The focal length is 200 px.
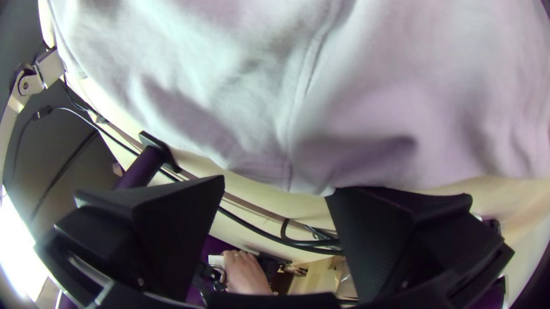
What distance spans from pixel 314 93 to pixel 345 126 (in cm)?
1.8

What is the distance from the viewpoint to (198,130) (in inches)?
4.08

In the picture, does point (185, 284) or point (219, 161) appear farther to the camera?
point (219, 161)

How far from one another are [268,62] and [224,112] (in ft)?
0.122

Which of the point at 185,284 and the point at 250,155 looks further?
the point at 250,155

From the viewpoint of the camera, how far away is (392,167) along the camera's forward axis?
8.2cm

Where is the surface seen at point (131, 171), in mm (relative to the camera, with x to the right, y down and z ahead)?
(-142, 41, 155)

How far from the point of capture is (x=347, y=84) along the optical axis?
0.062m

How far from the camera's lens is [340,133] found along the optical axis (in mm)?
78

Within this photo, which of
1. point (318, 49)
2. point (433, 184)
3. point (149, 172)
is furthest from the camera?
point (149, 172)

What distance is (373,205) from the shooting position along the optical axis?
0.068m

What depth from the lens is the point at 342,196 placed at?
97mm

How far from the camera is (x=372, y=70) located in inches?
2.21

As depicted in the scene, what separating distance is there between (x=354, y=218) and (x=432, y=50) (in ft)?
0.263

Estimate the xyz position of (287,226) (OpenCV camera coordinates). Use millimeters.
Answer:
(14, 101, 190)

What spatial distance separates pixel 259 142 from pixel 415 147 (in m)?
0.076

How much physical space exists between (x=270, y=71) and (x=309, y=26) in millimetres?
24

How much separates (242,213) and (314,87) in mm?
189

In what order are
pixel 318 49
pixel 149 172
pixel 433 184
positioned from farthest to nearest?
pixel 149 172, pixel 433 184, pixel 318 49

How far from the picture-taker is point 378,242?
6.1cm

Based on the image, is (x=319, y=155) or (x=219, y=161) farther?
(x=219, y=161)

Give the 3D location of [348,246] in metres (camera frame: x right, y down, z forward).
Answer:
(0.039, 0.062, 0.086)

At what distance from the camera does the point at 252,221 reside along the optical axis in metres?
0.219
